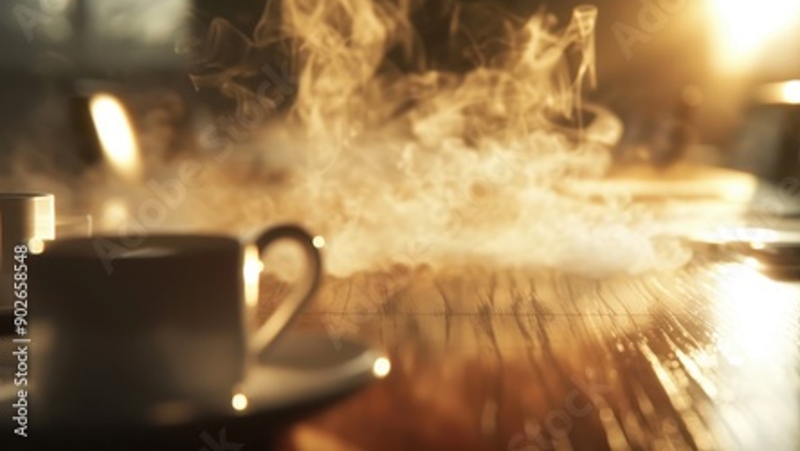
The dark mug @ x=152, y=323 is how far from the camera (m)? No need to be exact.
About 0.58 meters from the camera.
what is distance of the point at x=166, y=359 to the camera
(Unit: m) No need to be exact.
Around 0.58 meters.
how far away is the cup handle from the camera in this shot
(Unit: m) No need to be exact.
Roughly 0.64 meters.
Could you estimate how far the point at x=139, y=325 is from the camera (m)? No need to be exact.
It's about 0.58 meters away.
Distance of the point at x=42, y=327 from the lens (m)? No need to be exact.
I'd say 0.58 meters.
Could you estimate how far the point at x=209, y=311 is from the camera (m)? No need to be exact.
0.59 meters or so.
